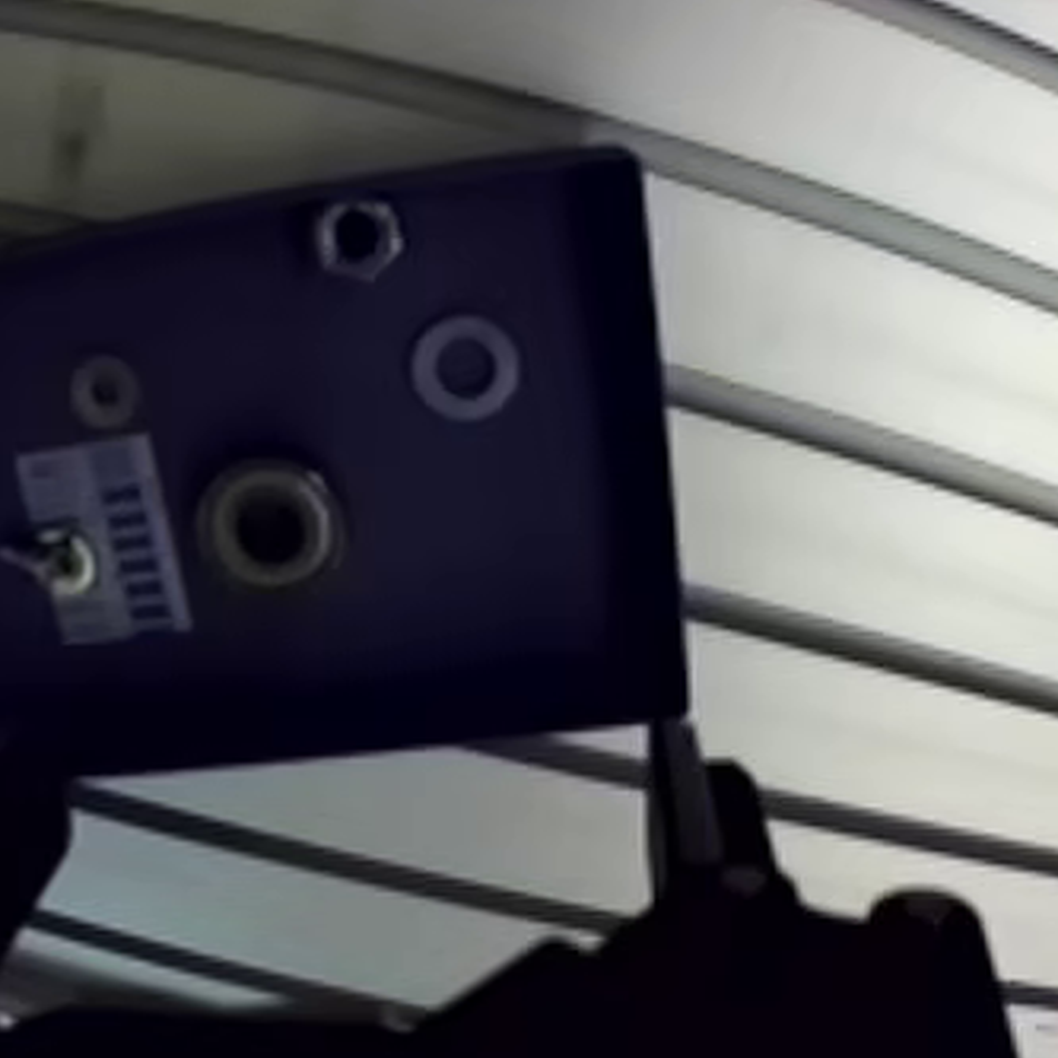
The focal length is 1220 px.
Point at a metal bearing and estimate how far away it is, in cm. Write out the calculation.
Position in the image: (462, 395)
Opposite edges: (411, 368), (519, 368)
Apparent span = 519 - 411 = 108 px
Real span ~ 2.3 cm
Distance from the camera = focal length * real span / apparent span = 1220 * 2.3 / 108 = 26.0 cm
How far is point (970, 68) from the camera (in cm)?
24.3
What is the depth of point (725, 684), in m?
0.305
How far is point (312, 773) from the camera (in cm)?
31.3
